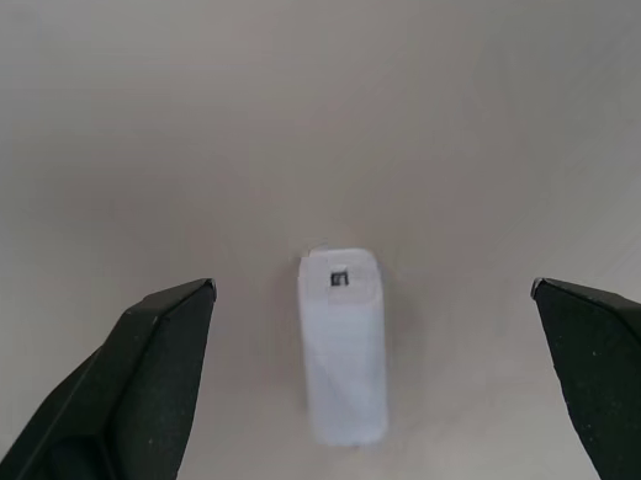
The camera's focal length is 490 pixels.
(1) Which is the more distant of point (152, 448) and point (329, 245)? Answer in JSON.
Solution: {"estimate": "point (329, 245)"}
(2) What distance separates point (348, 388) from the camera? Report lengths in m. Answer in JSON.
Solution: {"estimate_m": 0.126}
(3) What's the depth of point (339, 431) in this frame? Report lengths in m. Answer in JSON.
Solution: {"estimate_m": 0.129}
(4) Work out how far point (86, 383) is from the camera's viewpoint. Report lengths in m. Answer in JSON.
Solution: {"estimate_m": 0.063}
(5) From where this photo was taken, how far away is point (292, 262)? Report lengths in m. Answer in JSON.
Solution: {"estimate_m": 0.140}
